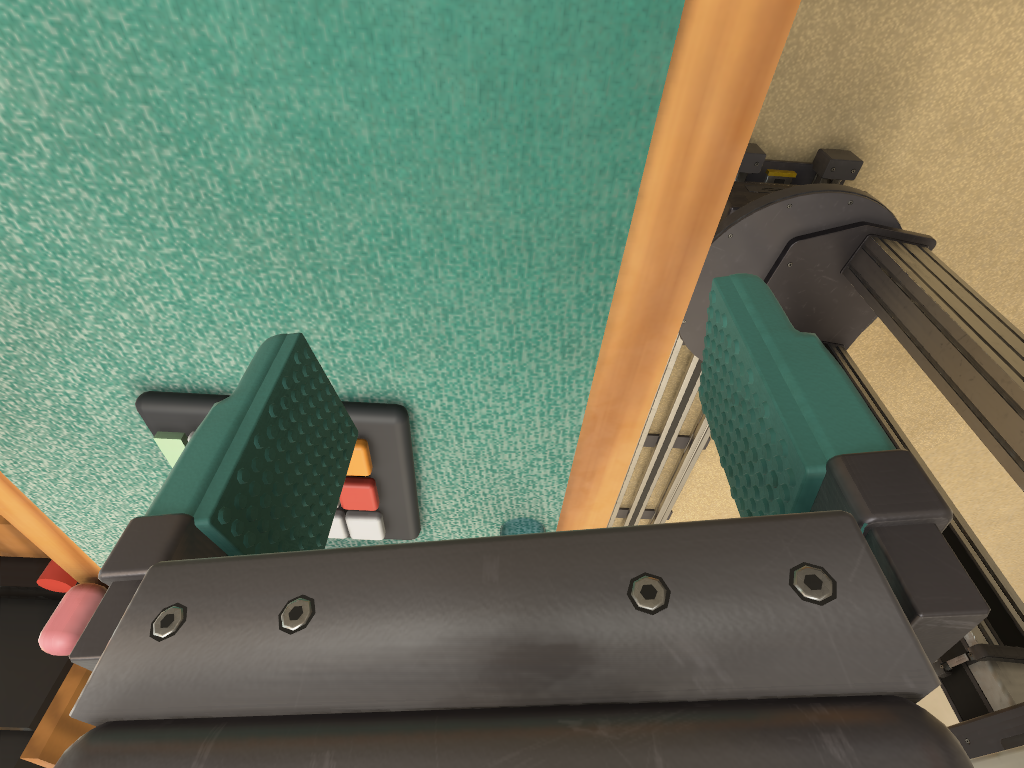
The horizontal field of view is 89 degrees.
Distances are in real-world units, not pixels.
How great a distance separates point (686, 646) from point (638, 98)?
0.31m

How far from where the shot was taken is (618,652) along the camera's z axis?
0.182 ft

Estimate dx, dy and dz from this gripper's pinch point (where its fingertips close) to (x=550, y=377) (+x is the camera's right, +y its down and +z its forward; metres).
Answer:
(0.033, -0.001, 0.313)

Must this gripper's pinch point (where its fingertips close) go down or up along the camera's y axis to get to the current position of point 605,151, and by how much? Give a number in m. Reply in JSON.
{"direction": "up", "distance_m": 0.136}

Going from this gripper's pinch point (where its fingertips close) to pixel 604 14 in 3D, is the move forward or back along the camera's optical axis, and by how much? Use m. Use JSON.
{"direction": "forward", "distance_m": 0.134}

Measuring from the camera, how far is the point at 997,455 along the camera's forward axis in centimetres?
66.7

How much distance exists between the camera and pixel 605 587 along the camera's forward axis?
0.199 feet

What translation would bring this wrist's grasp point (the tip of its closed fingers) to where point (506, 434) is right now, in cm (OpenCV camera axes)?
(-0.5, 5.3, 36.5)

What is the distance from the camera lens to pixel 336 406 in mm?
138

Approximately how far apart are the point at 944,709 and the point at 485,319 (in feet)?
14.22

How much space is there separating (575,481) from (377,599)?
505 millimetres

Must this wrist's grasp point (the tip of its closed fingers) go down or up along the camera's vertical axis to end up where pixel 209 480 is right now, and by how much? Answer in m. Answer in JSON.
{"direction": "down", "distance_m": 0.022}

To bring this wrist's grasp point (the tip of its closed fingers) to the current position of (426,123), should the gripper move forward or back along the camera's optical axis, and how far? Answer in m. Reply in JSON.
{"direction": "forward", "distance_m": 0.171}

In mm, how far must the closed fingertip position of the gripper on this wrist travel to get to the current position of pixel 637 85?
236

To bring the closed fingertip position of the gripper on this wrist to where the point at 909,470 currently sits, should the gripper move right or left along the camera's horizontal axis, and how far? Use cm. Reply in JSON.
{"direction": "right", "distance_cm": 5.4}

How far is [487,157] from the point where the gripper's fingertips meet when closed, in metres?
0.23

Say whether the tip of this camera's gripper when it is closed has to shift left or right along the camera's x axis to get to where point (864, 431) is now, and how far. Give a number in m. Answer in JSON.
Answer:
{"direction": "right", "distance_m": 0.053}

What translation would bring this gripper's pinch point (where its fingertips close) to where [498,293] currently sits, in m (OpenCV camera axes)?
(-0.010, -0.063, 0.253)

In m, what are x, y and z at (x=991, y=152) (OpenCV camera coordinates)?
(1.002, -0.484, 1.080)

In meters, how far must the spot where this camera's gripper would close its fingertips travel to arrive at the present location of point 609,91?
0.23
